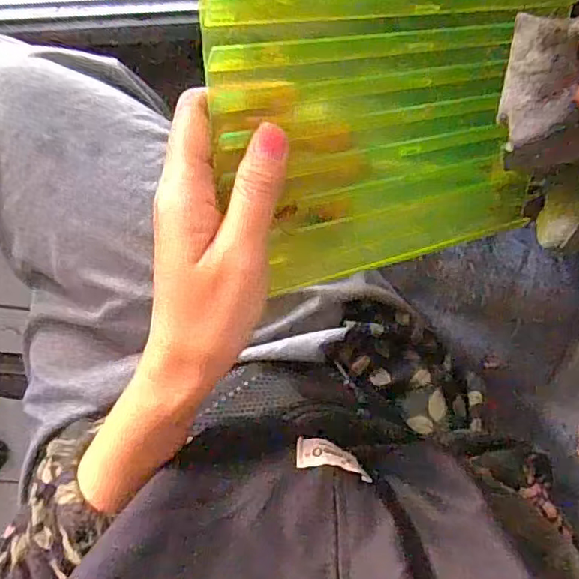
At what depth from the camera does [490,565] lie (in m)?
0.219

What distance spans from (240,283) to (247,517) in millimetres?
110

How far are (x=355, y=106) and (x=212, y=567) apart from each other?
0.214 metres

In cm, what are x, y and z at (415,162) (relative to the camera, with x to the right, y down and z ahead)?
(6.8, -6.9, 29.3)

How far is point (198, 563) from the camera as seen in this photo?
228mm

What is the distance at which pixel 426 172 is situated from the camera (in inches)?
11.88

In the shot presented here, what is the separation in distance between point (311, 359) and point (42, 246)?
213 millimetres

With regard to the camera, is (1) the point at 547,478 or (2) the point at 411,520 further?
(1) the point at 547,478

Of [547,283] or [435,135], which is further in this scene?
[547,283]

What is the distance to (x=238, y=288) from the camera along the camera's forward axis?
23.5cm

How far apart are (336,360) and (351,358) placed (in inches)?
0.52

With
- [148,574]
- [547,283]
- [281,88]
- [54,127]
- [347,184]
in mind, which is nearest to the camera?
[148,574]

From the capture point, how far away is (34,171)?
39.2 centimetres

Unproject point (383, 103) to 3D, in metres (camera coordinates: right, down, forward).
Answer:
(0.046, -0.091, 0.266)

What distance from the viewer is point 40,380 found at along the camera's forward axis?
457 mm

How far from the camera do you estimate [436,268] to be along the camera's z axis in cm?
53.1

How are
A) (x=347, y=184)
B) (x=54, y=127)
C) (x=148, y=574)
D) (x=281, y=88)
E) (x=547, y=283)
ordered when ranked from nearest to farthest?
1. (x=148, y=574)
2. (x=281, y=88)
3. (x=347, y=184)
4. (x=54, y=127)
5. (x=547, y=283)

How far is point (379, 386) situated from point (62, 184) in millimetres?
271

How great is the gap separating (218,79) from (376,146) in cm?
9.2

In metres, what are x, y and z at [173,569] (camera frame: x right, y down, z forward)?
(-0.046, 0.110, 0.221)

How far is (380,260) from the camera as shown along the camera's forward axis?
0.324m

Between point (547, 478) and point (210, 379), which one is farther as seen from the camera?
point (547, 478)

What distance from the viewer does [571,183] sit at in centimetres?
30.6
